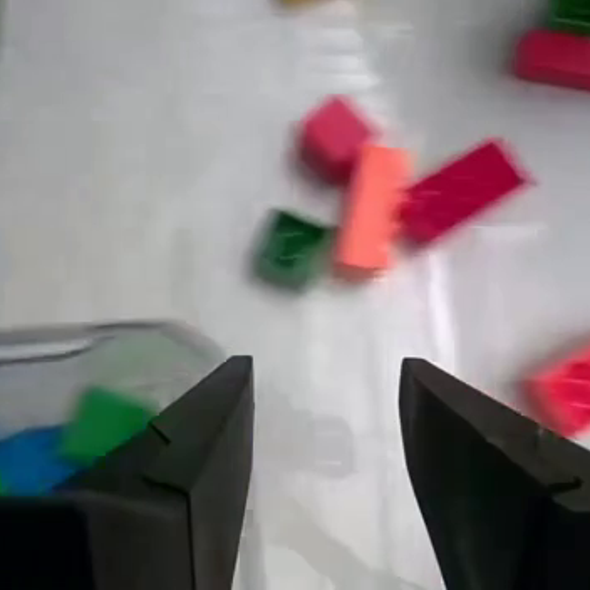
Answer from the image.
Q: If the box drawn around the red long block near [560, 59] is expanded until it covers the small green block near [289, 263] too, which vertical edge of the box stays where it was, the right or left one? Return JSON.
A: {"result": "right"}
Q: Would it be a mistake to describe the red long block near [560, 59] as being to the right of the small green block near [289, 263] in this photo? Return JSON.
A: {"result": "no"}
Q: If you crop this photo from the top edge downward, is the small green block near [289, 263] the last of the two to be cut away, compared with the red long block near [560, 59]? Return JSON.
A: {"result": "yes"}
